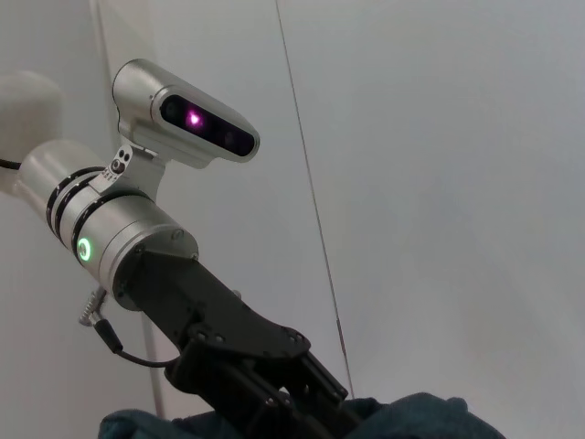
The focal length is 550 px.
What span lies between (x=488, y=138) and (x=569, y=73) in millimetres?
89

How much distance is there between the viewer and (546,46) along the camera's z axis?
0.430m

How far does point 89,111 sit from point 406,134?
125.5 centimetres

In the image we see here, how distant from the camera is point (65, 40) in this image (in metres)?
1.586

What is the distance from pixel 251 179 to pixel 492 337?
469mm

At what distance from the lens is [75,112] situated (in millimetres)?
1570

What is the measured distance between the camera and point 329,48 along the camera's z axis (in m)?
0.669

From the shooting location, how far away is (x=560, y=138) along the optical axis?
1.416ft

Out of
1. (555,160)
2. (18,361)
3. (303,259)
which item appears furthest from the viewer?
(18,361)

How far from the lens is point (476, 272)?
0.525 metres

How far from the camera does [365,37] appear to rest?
0.611 metres

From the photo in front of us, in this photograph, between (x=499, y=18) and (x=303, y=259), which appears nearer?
(x=499, y=18)

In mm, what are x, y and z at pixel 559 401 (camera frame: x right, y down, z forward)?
(221, 153, 472)

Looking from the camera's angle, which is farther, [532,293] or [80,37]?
[80,37]

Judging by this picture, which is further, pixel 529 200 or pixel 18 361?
pixel 18 361

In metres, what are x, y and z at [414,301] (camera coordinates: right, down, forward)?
(0.126, 0.087, 0.604)

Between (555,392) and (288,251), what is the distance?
0.422 m

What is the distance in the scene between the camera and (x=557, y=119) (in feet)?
1.416

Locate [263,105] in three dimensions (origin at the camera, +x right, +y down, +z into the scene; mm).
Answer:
(-52, -170, 817)

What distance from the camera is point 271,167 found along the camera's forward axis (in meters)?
0.823

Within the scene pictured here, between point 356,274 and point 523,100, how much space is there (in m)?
0.306

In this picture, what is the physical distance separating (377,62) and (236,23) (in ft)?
1.102

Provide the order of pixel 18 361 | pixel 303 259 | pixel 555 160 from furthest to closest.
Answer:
1. pixel 18 361
2. pixel 303 259
3. pixel 555 160
